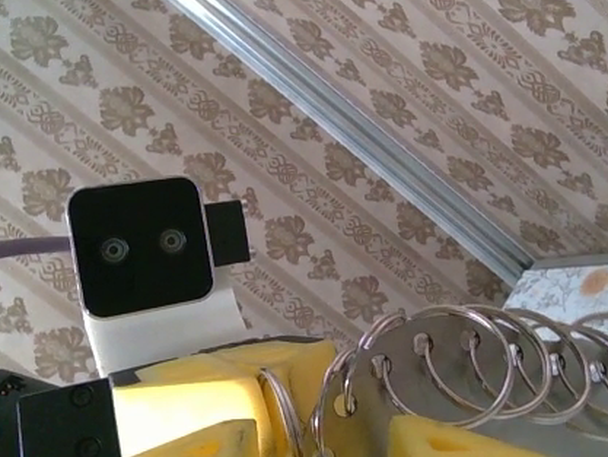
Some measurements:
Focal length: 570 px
Relative to the camera, is the spot at pixel (x=277, y=438) farther off than the spot at pixel (x=13, y=3)? -> nope
Relative to the camera, is the spot at pixel (x=602, y=224) farther off than the spot at pixel (x=524, y=250)? -> nope
Quick one: depth of the spot at pixel (x=228, y=107) (inches)? -> approximately 30.5 inches
Give an estimate of the distance between the spot at pixel (x=277, y=438) and the spot at pixel (x=66, y=269). Report lengths in inches. -> approximately 26.2 inches
Taking 20 inches as the threshold, is the spot at pixel (x=231, y=73) beyond it from the camera? -> yep
distance camera the spot at pixel (x=66, y=269)
Report lengths in inches. -> approximately 27.6 inches
If you stretched a string from the spot at pixel (x=13, y=3) straight to the spot at pixel (x=228, y=107), how long would it be (inches)? -> approximately 11.5 inches
